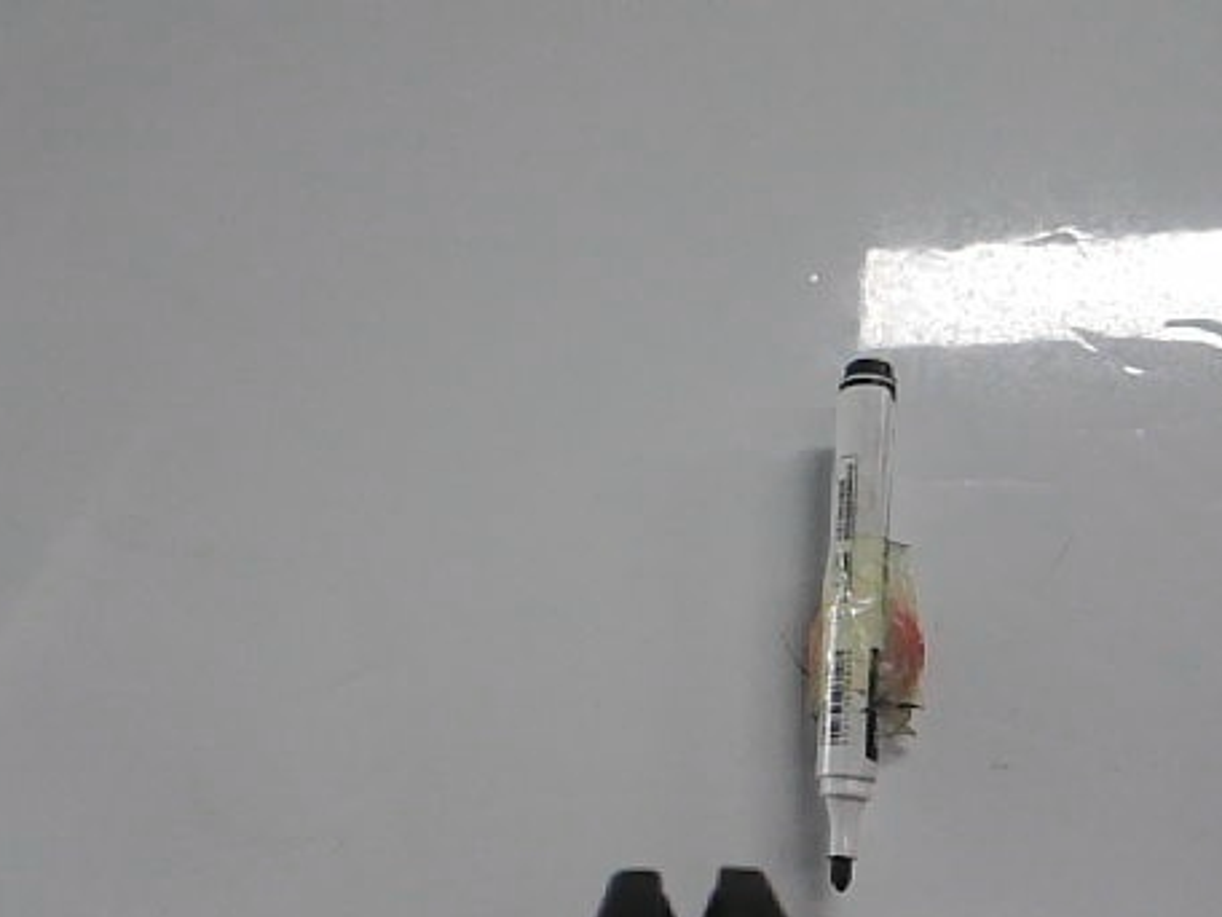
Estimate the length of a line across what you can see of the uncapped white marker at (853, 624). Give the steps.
Real span ≈ 13.8 cm
Endpoints: (840, 889), (867, 358)
Apparent span = √((867 − 840)² + (889 − 358)²) = 532 px
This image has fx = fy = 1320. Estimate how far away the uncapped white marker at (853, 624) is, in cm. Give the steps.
Depth = focal length × real span / apparent span = 1320 × 13.8 / 532 = 34.2 cm
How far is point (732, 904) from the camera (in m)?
0.109
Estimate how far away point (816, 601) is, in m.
0.358
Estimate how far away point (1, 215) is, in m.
0.410
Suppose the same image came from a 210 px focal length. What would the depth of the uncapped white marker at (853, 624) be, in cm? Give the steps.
Depth = focal length × real span / apparent span = 210 × 13.8 / 532 = 5.4 cm
